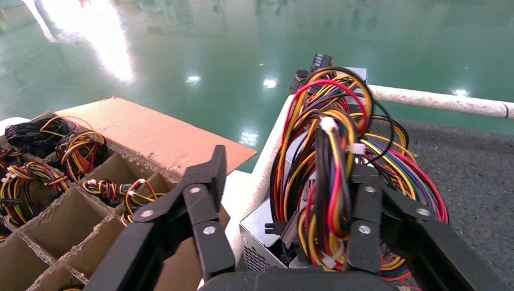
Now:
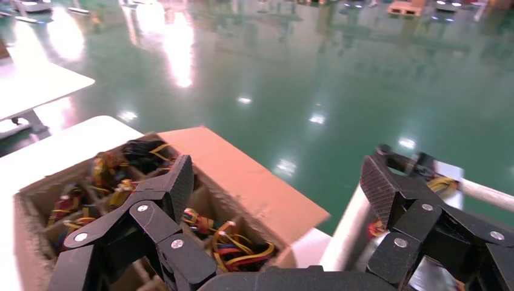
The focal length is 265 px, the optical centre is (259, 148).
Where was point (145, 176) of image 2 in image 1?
[42, 159]
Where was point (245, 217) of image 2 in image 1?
[162, 173]
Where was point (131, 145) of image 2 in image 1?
[16, 128]
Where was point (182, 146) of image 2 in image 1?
[87, 119]
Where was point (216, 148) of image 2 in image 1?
[130, 114]
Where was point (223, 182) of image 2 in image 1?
[134, 144]
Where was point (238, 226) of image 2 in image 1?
[156, 184]
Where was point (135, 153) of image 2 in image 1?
[21, 136]
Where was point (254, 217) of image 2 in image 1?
[170, 170]
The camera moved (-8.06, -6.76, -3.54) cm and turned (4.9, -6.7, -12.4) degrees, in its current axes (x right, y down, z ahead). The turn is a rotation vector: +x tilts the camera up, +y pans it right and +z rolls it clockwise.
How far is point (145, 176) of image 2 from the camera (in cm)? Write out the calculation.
In image 1: (42, 159)
Lens distortion: small
With the camera's turn undone = (42, 159) rotated by (-4.9, 6.7, 12.4) degrees = (89, 140)
Parallax in x = 89 − 145 = -56 px
Pixels from centre = 89 − 259 = -170 px
Depth = (focal length × move right − pixels from centre × move ahead) ÷ parallax = (265 × (-8.06) − (-170) × (-3.54)) ÷ (-56) = (-2135.9 − 601.8) ÷ (-56) = -2737.7 ÷ (-56) = 48.9 cm
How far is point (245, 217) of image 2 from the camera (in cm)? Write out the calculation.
In image 1: (162, 173)
Lens distortion: small
With the camera's turn undone = (162, 173) rotated by (-4.9, 6.7, 12.4) degrees = (190, 177)
Parallax in x = 190 − 245 = -55 px
Pixels from centre = 190 − 259 = -69 px
Depth = (focal length × move right − pixels from centre × move ahead) ÷ parallax = (265 × (-8.06) − (-69) × (-3.54)) ÷ (-55) = (-2135.9 − 244.26) ÷ (-55) = -2380.16 ÷ (-55) = 43.3 cm
